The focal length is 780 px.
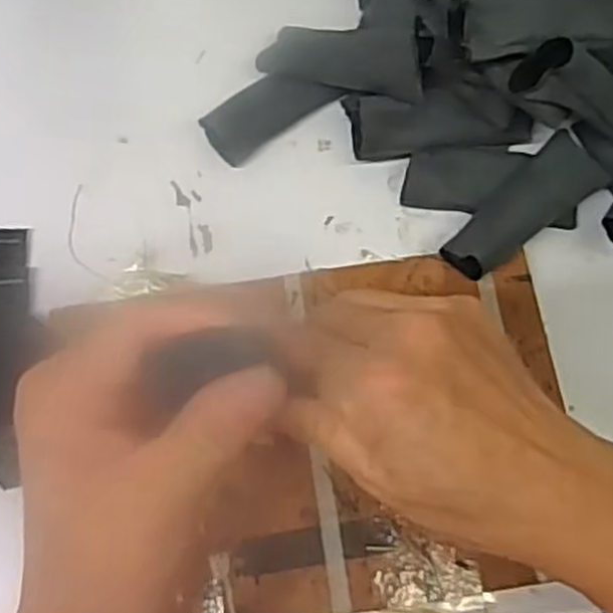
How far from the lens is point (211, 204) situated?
47.2 centimetres

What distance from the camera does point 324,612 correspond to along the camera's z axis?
0.409 meters

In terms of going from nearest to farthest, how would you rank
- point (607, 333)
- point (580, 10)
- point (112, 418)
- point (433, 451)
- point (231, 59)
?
point (112, 418)
point (433, 451)
point (580, 10)
point (607, 333)
point (231, 59)

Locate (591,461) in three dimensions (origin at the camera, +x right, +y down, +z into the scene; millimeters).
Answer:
(91, 49, 258)

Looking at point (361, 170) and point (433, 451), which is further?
point (361, 170)

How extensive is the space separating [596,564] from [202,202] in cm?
30.4

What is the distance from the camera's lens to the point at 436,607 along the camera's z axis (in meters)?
0.412

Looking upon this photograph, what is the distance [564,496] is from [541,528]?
0.012 metres

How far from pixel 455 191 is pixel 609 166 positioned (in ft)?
0.318

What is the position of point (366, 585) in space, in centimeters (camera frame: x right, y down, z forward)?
(3.0, 13.9, 41.1)

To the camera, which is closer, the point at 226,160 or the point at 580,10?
the point at 580,10

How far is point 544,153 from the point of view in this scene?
1.480 ft

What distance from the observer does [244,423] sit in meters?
0.220

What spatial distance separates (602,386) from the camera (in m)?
0.443

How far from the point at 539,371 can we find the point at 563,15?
19.0cm

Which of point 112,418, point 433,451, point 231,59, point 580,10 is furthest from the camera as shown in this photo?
point 231,59

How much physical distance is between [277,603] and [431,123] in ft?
0.894

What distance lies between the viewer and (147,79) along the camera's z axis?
49.1 centimetres

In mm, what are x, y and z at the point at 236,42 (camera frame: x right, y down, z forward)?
(-46, -174, 499)

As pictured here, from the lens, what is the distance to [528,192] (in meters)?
0.440

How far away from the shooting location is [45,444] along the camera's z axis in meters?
0.223

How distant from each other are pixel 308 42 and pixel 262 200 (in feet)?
0.325
